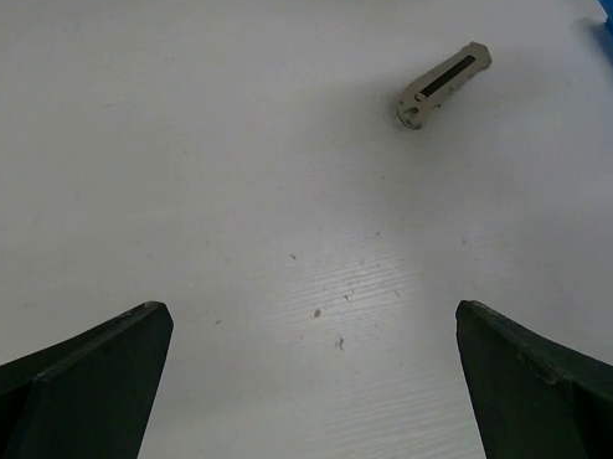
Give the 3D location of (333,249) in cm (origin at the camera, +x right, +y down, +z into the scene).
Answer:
(2.0, 1.6, 36.7)

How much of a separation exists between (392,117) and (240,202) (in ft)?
0.502

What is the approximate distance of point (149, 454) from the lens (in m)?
0.303

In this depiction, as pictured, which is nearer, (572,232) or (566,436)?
(566,436)

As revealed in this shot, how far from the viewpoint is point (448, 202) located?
0.387 m

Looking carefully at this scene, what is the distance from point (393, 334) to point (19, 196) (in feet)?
0.991

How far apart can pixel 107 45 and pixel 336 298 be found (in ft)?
1.018

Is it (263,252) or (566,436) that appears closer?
(566,436)

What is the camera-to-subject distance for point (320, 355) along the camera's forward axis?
13.07 inches

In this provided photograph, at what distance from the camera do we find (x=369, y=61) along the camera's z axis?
17.73 inches

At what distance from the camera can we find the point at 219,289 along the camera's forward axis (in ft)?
1.154

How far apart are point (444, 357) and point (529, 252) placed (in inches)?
4.38

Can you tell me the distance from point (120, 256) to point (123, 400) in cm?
26.0

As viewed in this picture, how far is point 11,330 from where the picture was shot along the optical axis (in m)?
0.336

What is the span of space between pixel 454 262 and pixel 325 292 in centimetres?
10.2

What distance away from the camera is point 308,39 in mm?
460

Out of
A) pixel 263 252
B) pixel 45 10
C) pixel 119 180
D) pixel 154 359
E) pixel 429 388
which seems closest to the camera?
pixel 154 359

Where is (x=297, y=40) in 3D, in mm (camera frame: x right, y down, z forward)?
(-8, -175, 459)

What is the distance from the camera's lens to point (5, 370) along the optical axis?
94mm

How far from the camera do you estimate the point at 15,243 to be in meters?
0.364

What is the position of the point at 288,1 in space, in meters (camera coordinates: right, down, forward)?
(-0.017, -0.219, 0.481)

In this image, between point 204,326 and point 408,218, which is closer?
point 204,326

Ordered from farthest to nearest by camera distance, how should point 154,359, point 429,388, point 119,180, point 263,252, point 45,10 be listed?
point 45,10, point 119,180, point 263,252, point 429,388, point 154,359
